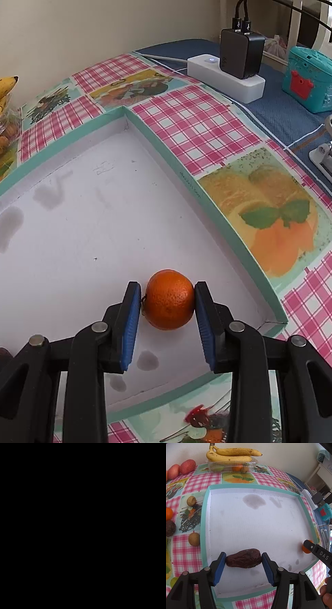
From where this photo was taken, how far away is the surface at column 181, row 569? 9.4cm
From where this photo was taken, how far away is the surface at column 191, row 548? 11.8cm
From where this photo was taken, how far away is the surface at column 177, row 509? 13.9cm
